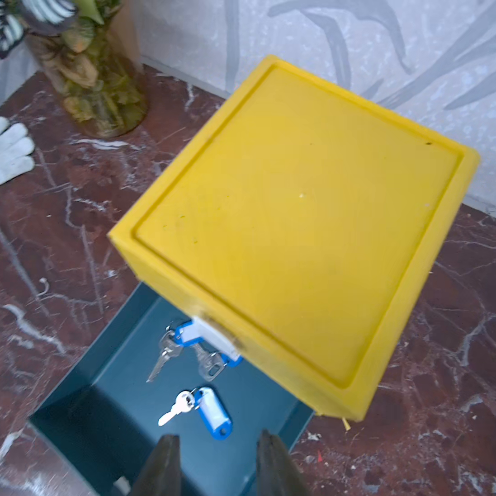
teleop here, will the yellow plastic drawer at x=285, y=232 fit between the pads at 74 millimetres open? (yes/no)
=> No.
